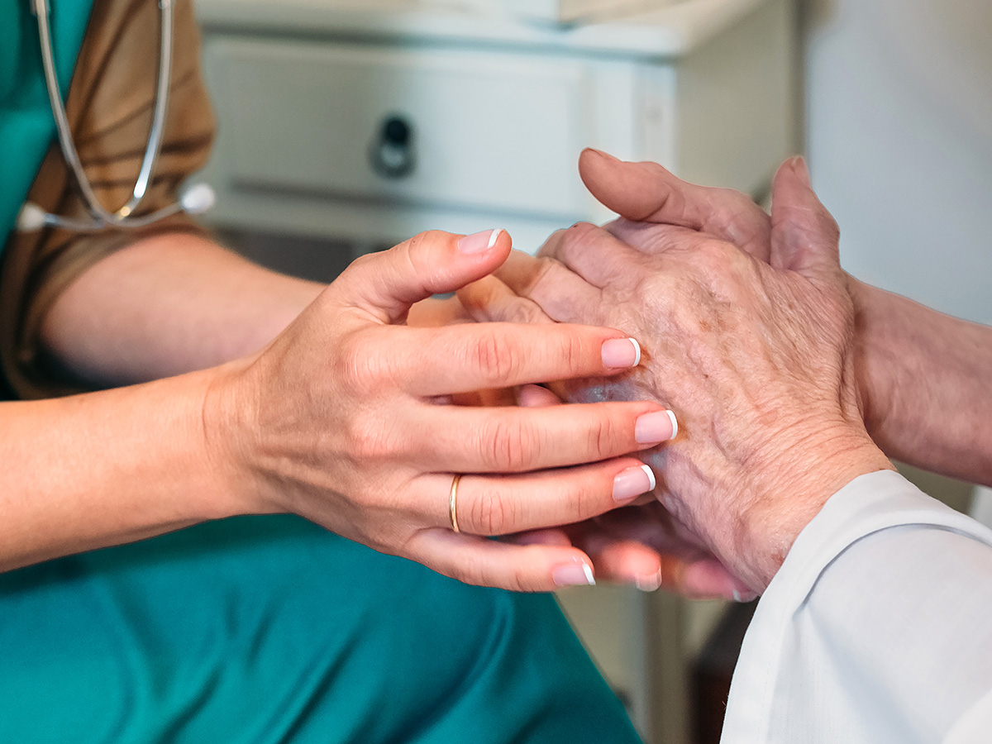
<question>Let me know the depth of point (804, 490). Answer in a sentence.</question>
<answer>I'd say 65.9cm.</answer>
<question>Distance from camera to point (28, 438): does it exceed 40cm?</question>
<answer>Yes.</answer>
<question>What's the range from the camera to the cabinet drawer near (427, 99)? Tell me briefly.</question>
<answer>110.5cm from the camera.</answer>
<question>I want to know how far point (760, 128) is from the camera. Answer in a sentence.</question>
<answer>The depth is 113.3cm.</answer>
<question>Is point (697, 463) at less than 100cm from the camera?</question>
<answer>Yes.</answer>
